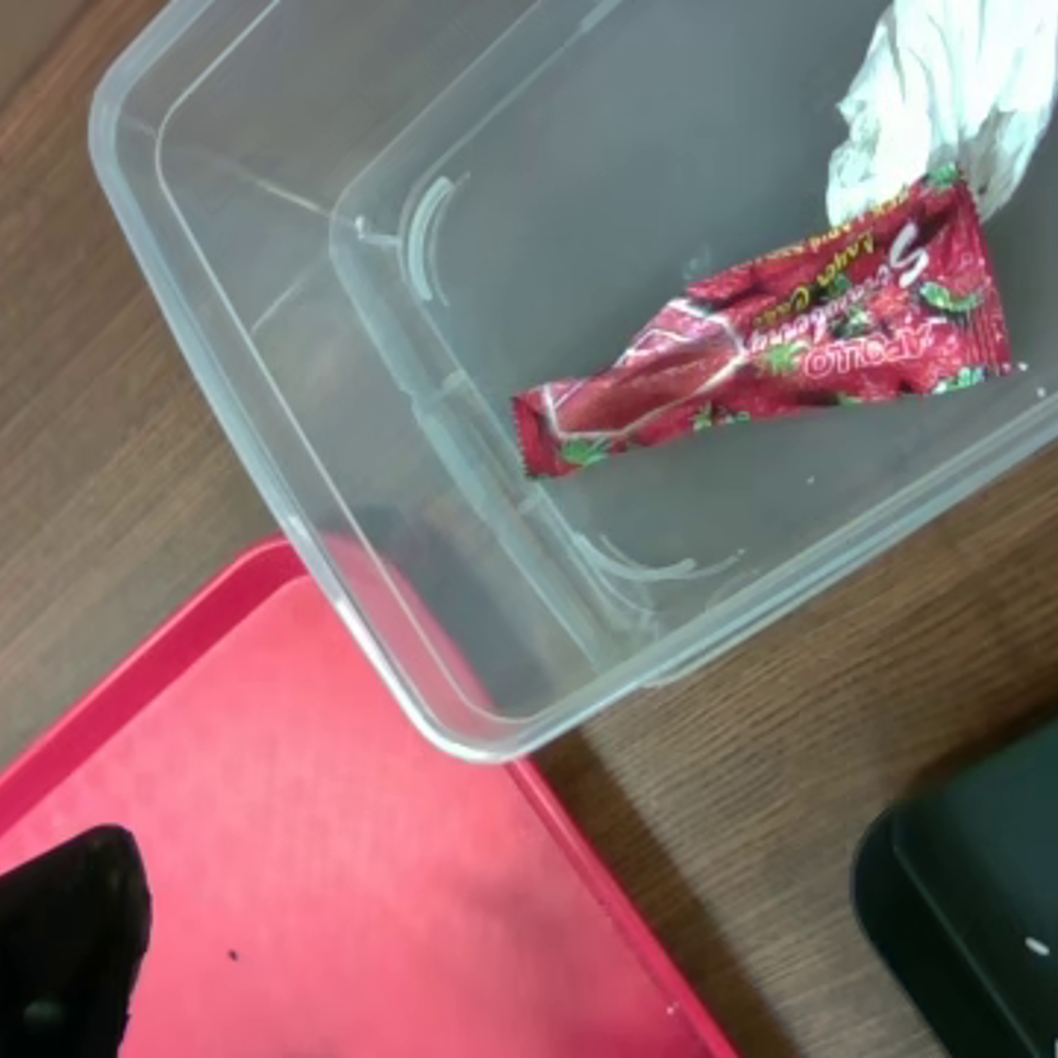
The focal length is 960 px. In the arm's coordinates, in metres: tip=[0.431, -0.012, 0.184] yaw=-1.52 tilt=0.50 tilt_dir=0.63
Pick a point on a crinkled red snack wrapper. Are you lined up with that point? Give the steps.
Crinkled red snack wrapper: at (856, 321)
Going straight down, the gripper lands at: (793, 638)
Error right in the picture ≈ 0.018 m
Error up in the picture ≈ 0.088 m
Picture right, in the arm's axes = (cos(yaw), sin(yaw)) = (cos(-1.52), sin(-1.52)) = (0.051, -0.999)
Picture up, in the arm's axes = (-sin(yaw), cos(yaw)) = (0.999, 0.051)
Move = error right * picture right + error up * picture up = 0.018 * (0.051, -0.999) + 0.088 * (0.999, 0.051) = (0.089, -0.013) m
New position = tip + move = (0.431, -0.012) + (0.089, -0.013) = (0.520, -0.025) m
Distance to move = sqrt(0.089^2 + (-0.013)^2) = 0.090 m
Lined up (within 0.02 m)? 0.090 >= 0.02, so no
